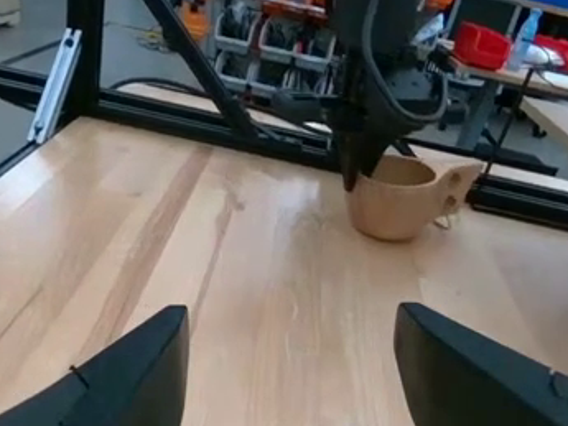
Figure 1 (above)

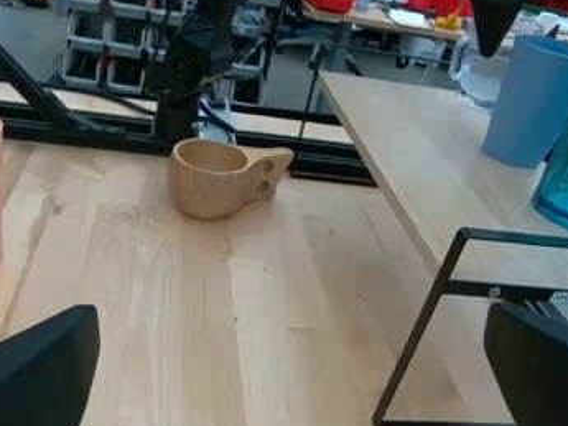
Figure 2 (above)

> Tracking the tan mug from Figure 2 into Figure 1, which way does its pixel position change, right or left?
right
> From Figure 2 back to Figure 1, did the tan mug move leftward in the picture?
no
